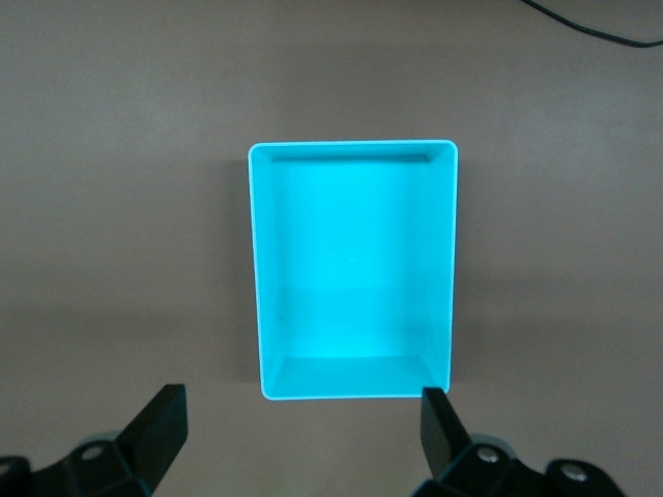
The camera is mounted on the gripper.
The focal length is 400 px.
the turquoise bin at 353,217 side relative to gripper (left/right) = right
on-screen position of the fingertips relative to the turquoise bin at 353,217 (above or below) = below
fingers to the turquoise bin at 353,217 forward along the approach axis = 409mm
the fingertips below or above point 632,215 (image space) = below
